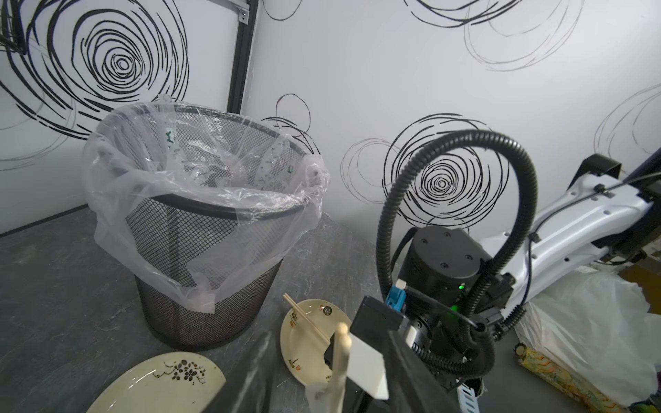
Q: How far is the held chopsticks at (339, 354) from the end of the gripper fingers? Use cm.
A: 0.7
